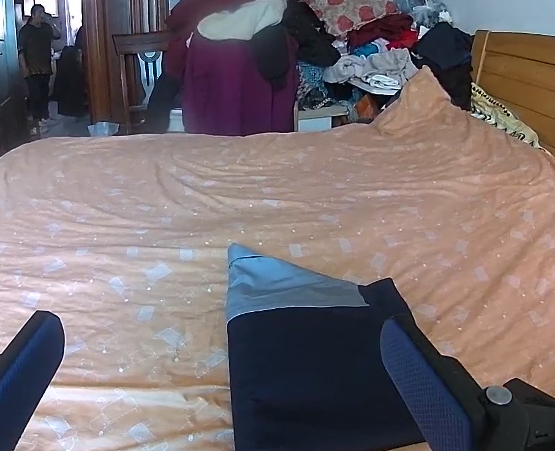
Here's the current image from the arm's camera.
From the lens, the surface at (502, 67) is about 4.4 ft away.
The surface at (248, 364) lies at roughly 1.4 ft from the camera.
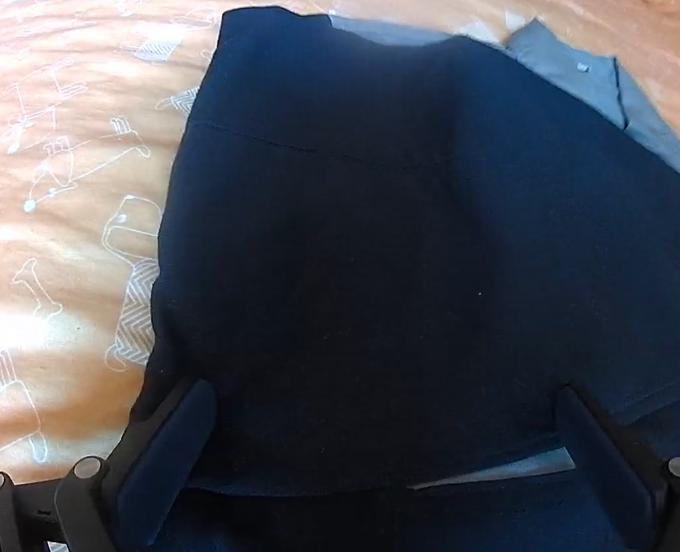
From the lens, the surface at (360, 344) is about 0.4 ft away.
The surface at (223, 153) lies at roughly 0.5 ft from the camera.
